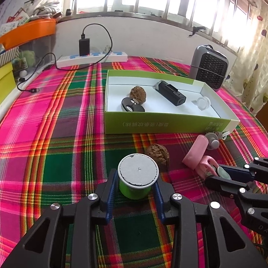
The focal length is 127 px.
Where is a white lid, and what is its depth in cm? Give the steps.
Position in the image: (137, 178)
Edge pixels: (117, 171), (158, 171)
Apparent size = 158 - 117 = 41 px
True size ≈ 3.4 cm
Depth = focal length × true size / apparent size = 127 × 3.4 / 41 = 10.5 cm
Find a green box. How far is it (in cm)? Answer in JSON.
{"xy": [165, 123], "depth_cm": 15.9}
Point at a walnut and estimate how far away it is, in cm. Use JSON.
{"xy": [158, 156], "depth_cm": 12.3}
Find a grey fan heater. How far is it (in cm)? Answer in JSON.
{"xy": [209, 67], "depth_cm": 26.5}
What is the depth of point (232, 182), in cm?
9.9
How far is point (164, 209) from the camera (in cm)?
7.0
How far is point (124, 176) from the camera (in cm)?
9.7
